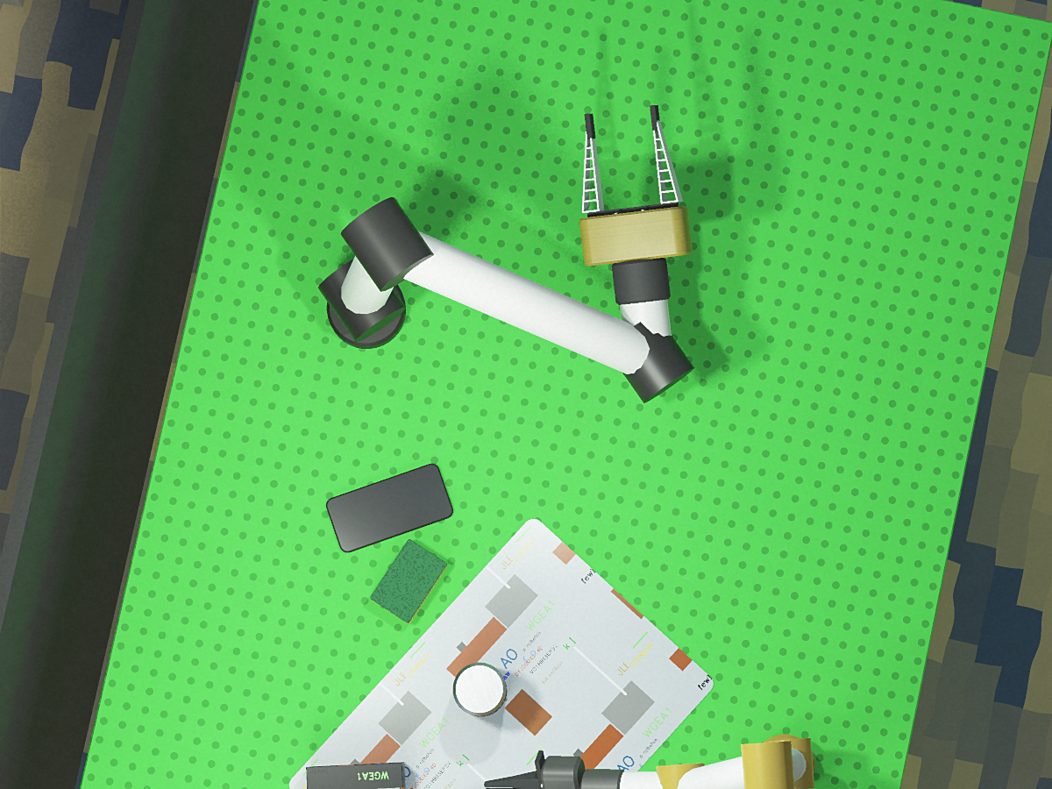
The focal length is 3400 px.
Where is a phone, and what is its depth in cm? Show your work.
Position in the image: (389, 508)
Endpoints: (333, 527), (445, 488)
Size in pixels = sqrt((445 - 333)**2 + (527 - 488)**2) = 119 px
True size ~ 15.0 cm
Depth = focal length * true size / size in pixels = 3400 * 15.0 / 119 = 428.6 cm
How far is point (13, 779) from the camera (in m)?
4.423
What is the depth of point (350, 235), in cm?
396.3
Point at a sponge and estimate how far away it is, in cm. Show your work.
Position in the image: (408, 581)
Endpoints: (389, 610), (428, 551)
Size in pixels = sqrt((428 - 389)**2 + (610 - 551)**2) = 71 px
True size ~ 8.9 cm
Depth = focal length * true size / size in pixels = 3400 * 8.9 / 71 = 426.2 cm
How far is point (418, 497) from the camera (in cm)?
433.1
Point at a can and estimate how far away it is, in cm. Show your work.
Position in the image: (479, 689)
Endpoints: (452, 689), (506, 689)
Size in pixels = 506 - 452 = 54 px
True size ~ 6.6 cm
Depth = focal length * true size / size in pixels = 3400 * 6.6 / 54 = 415.6 cm
